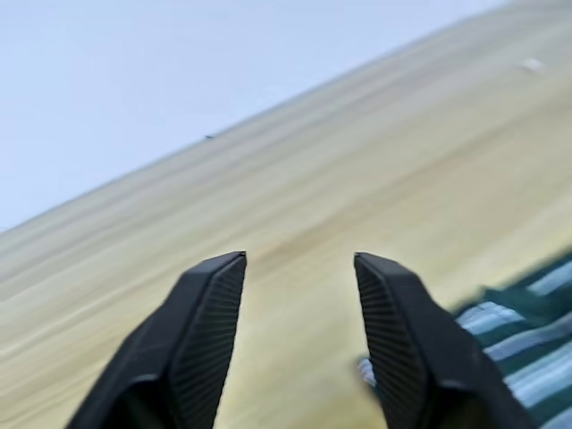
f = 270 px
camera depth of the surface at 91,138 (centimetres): 48.8
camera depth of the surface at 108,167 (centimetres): 52.6
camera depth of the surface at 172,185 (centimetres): 49.7
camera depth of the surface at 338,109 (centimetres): 54.1
